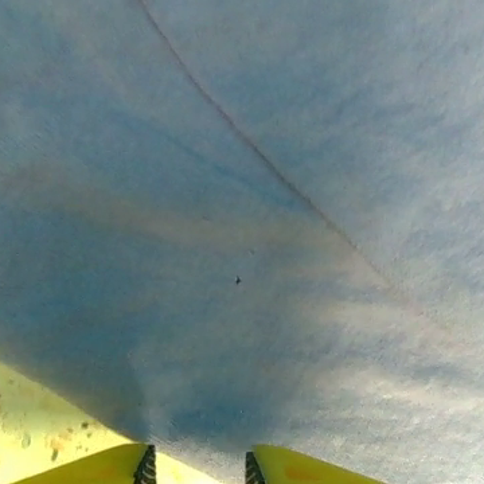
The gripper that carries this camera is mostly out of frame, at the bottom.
Prompt: Specify the displacement of the fingertips to the purple fabric located at column 300, row 159, resolved along the gripper's left-right, up-down and forward-back axes. Measure in centimetres. Return JSON. Positive means right and up and forward.
Response: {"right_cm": 1.7, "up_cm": 5.1, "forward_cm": 2.0}

